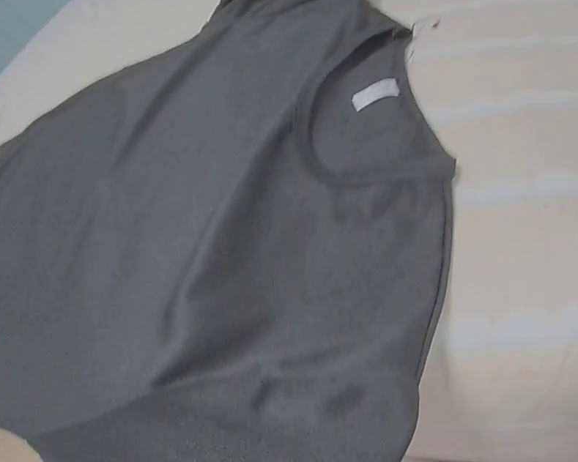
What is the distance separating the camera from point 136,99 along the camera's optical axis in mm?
396

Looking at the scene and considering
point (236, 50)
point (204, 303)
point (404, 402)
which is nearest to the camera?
point (404, 402)

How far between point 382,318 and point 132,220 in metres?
0.206

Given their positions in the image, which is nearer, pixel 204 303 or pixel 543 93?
pixel 204 303

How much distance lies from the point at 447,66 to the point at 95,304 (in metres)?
0.303

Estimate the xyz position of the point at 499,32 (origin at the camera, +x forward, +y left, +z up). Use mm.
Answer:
(284, -163, 172)

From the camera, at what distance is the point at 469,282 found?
0.171m

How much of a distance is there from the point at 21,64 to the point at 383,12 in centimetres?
110.2

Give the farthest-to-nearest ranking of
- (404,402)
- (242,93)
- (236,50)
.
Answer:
(236,50) > (242,93) > (404,402)

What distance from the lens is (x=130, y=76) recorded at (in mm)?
452

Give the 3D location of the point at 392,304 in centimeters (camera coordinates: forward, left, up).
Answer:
(16.1, -4.5, -3.1)

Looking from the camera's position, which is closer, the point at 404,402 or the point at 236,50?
the point at 404,402

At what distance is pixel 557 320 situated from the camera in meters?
0.147

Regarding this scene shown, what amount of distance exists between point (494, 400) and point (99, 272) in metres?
0.270

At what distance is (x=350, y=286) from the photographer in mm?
176

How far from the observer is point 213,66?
38.9 cm

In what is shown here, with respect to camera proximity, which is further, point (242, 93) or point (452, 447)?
point (242, 93)

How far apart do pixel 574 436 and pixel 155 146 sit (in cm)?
37.7

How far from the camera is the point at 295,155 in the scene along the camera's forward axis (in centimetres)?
24.8

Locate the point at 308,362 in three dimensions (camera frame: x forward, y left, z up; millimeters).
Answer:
(154, -8, -55)

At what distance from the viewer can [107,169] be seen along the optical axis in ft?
1.111

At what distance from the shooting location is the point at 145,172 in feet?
1.024

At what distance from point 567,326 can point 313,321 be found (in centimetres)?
11.9
